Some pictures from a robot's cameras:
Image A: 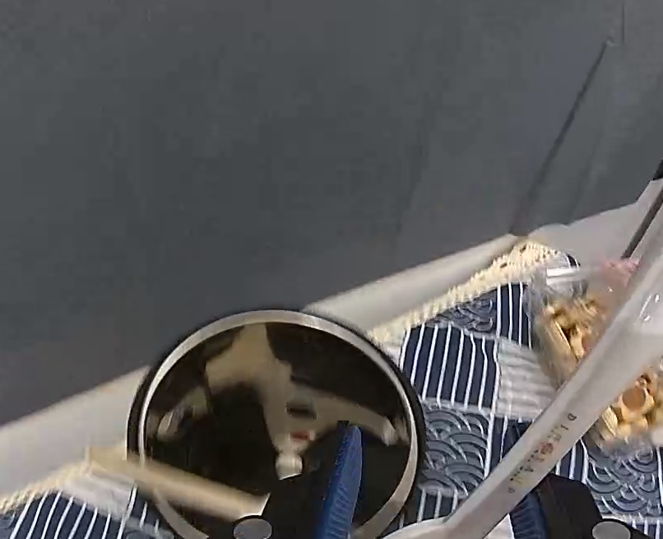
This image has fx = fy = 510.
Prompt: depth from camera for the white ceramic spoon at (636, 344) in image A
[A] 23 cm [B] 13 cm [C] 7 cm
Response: [C] 7 cm

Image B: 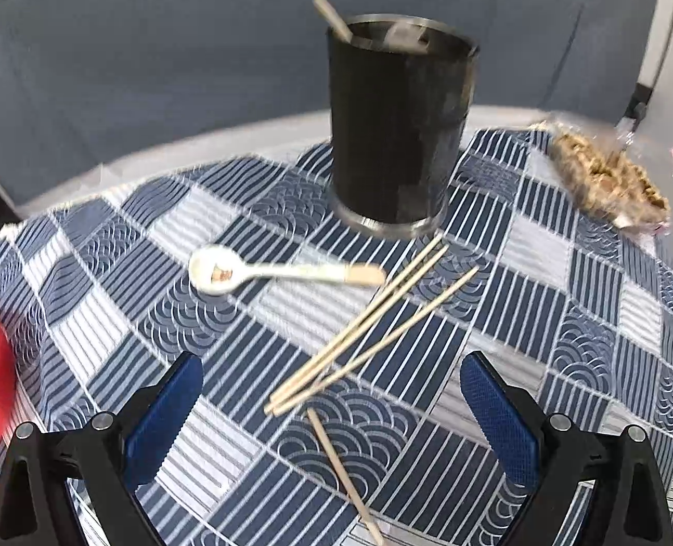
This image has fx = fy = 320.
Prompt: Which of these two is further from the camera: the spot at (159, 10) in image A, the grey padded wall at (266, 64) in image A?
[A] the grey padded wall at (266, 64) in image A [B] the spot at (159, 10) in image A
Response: [A] the grey padded wall at (266, 64) in image A

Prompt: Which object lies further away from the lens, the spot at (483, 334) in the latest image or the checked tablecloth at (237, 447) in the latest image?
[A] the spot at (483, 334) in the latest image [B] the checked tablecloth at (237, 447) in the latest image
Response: [A] the spot at (483, 334) in the latest image

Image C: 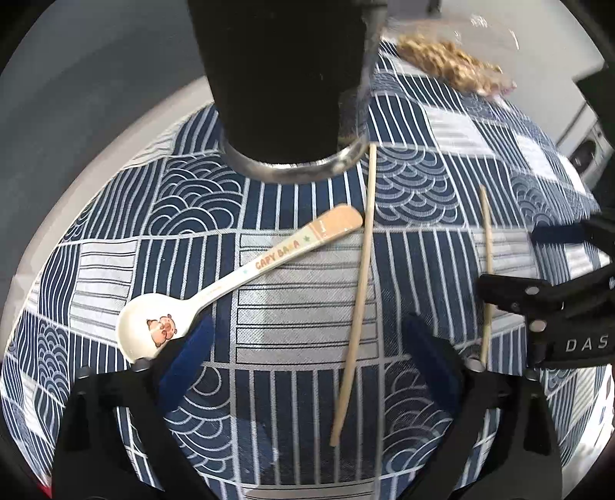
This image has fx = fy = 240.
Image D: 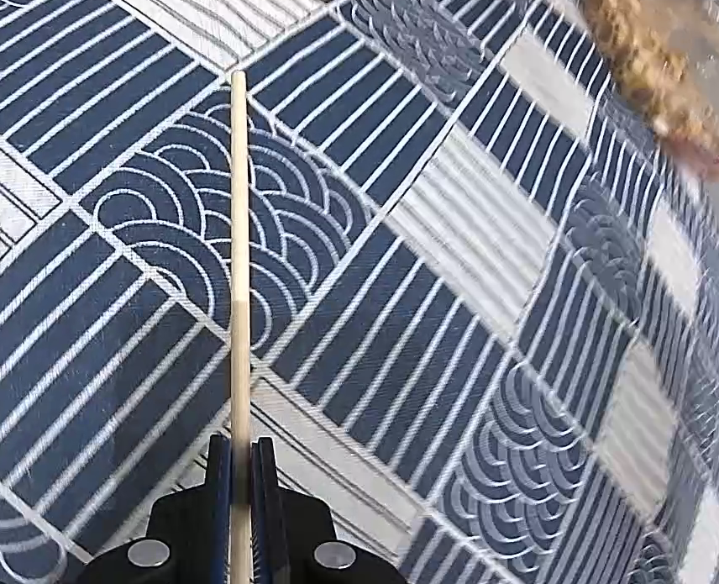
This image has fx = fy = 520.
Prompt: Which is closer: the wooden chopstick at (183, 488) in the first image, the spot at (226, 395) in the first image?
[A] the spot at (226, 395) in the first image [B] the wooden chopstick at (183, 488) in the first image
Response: [B] the wooden chopstick at (183, 488) in the first image

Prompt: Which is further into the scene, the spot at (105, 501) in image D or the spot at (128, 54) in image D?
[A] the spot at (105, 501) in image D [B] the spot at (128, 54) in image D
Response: [B] the spot at (128, 54) in image D

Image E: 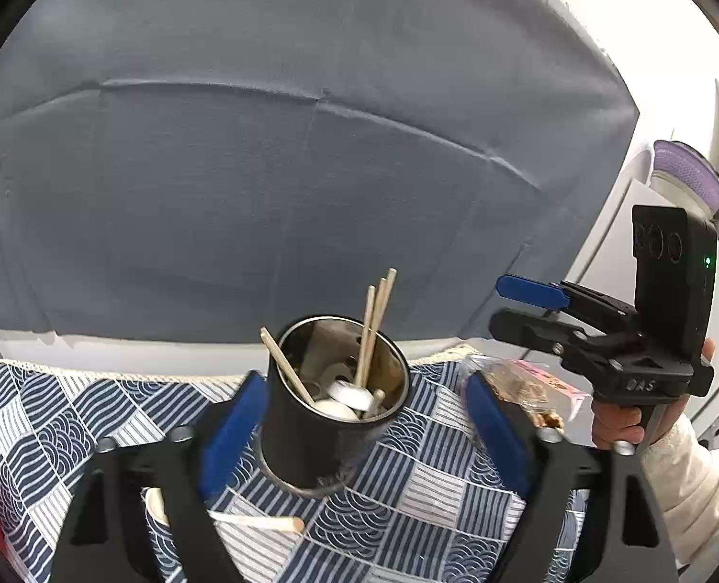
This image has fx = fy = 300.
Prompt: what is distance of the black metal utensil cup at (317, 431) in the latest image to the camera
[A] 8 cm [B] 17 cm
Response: [B] 17 cm

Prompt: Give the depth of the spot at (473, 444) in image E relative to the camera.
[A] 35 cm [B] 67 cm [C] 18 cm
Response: [A] 35 cm

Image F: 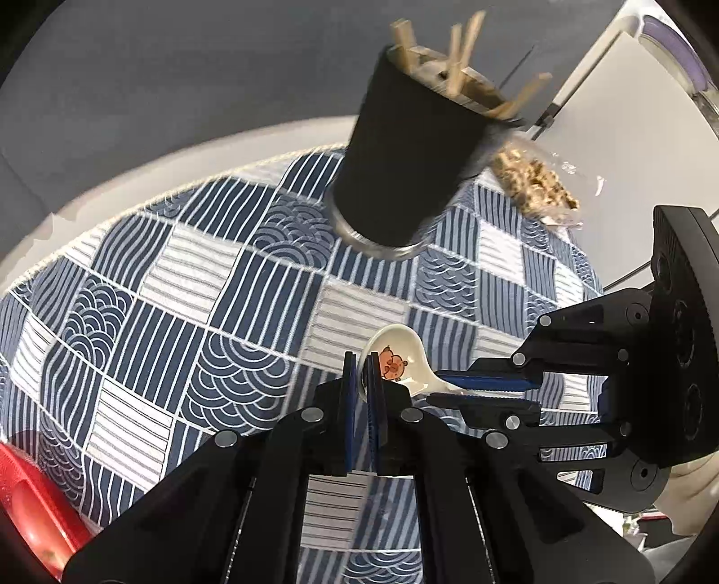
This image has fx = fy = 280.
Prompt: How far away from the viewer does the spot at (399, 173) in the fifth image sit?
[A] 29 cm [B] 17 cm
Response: [A] 29 cm

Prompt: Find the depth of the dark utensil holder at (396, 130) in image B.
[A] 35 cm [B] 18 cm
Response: [B] 18 cm

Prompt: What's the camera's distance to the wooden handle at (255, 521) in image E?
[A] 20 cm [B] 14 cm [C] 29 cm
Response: [A] 20 cm

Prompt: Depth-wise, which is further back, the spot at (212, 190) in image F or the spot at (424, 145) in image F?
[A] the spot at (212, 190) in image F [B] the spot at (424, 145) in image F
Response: [A] the spot at (212, 190) in image F

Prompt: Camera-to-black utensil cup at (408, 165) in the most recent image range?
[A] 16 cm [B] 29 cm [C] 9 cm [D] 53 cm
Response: [A] 16 cm

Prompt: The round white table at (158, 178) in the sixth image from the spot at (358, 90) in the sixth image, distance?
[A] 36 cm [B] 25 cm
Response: [B] 25 cm

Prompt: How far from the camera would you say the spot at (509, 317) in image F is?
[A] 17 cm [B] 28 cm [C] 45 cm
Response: [B] 28 cm

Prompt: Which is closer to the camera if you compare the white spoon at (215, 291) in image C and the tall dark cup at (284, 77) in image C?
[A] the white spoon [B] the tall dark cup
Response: [B] the tall dark cup

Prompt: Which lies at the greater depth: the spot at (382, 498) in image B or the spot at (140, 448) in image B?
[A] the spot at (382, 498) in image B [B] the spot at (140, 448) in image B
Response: [A] the spot at (382, 498) in image B

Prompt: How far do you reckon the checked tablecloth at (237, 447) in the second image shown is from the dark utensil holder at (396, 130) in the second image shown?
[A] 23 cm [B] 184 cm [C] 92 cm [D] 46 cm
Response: [A] 23 cm

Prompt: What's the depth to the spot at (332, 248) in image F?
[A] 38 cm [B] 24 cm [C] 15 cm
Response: [B] 24 cm

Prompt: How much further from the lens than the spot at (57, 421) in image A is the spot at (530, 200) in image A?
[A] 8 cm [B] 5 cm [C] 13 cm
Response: [C] 13 cm

